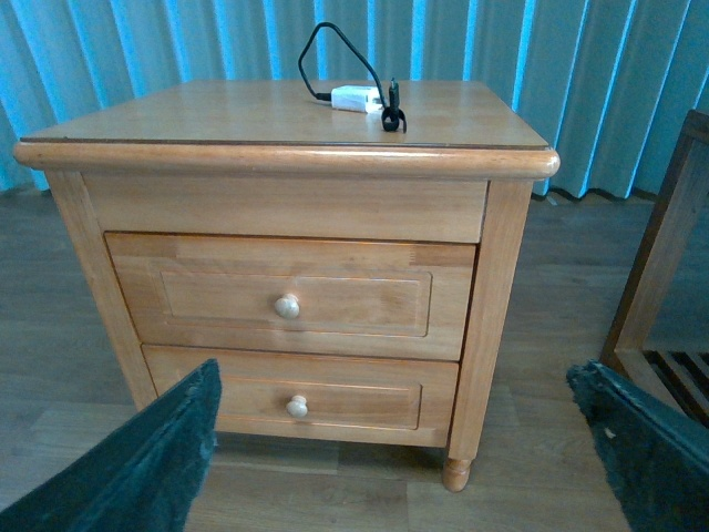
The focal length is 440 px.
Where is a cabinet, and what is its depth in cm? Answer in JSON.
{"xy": [287, 221], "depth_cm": 41.3}
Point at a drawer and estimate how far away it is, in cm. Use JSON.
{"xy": [289, 299], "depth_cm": 44.7}
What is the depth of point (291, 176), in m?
0.388
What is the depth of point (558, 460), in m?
0.670
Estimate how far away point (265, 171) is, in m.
0.379
